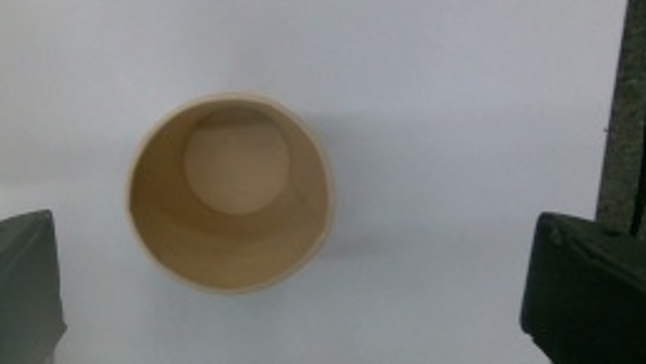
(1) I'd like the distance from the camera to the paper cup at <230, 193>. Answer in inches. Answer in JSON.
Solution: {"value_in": 10.5}
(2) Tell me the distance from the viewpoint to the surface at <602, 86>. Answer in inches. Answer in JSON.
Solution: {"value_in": 11.2}
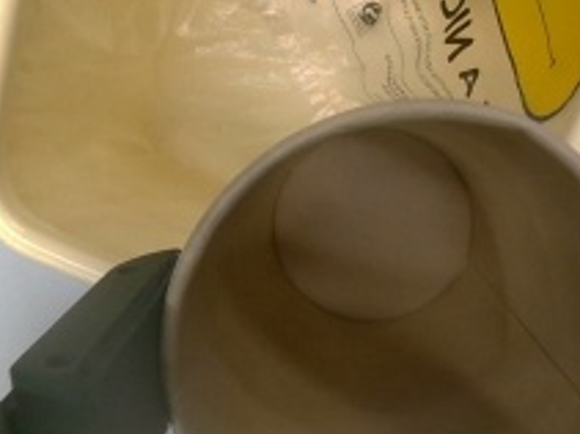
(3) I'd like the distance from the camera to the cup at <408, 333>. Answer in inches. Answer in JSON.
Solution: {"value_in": 5.7}
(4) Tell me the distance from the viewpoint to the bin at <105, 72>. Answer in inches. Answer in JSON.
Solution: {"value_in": 9.1}
